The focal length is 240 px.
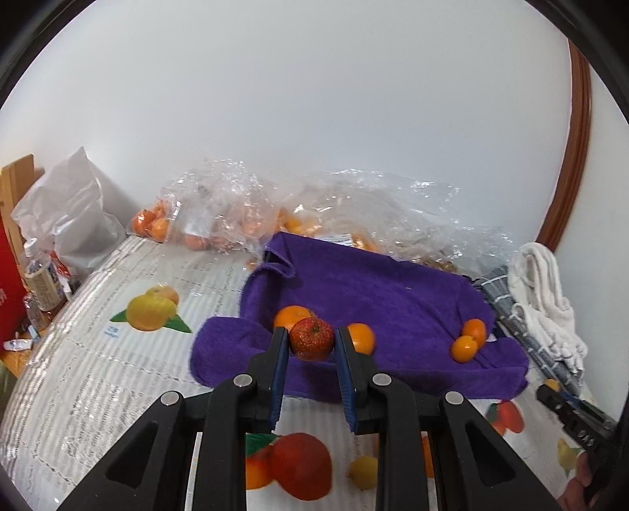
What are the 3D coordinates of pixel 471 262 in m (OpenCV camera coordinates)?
(0.315, -0.020, 0.402)

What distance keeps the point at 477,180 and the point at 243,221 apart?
0.466 meters

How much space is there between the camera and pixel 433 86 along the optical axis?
0.299 metres

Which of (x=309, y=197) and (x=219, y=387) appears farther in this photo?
(x=309, y=197)

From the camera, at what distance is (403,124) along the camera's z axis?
34.4cm

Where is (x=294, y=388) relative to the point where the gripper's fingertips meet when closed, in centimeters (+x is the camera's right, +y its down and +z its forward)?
(-1.3, 5.2, 3.6)

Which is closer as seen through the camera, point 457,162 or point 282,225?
point 282,225

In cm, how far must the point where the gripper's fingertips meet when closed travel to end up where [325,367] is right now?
4.6

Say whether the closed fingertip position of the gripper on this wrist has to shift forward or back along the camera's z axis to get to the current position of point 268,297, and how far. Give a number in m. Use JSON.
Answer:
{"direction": "forward", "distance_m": 0.096}

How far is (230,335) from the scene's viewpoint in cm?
16.0

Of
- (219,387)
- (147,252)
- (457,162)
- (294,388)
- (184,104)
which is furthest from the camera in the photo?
(457,162)

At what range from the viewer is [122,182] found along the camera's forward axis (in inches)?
14.26

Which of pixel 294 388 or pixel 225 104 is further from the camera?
pixel 225 104

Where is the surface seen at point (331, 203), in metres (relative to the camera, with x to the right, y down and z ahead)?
(0.030, -0.109, 0.368)

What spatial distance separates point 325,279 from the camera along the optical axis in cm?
31.7

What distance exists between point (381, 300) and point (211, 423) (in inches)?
10.92

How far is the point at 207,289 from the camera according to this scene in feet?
0.817

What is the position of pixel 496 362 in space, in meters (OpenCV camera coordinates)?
(0.244, 0.119, 0.235)

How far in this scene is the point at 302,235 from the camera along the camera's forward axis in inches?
13.33

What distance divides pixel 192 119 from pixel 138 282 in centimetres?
29.5

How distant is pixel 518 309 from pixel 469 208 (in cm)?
23.8

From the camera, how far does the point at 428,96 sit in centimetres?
31.1

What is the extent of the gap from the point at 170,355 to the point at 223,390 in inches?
5.41

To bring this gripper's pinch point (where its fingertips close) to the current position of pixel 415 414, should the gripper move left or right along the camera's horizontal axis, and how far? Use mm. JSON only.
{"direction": "right", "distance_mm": 31}

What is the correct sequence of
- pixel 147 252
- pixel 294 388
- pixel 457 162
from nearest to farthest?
pixel 294 388
pixel 147 252
pixel 457 162

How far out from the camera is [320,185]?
1.261 feet

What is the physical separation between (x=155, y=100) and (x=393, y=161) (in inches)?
18.06
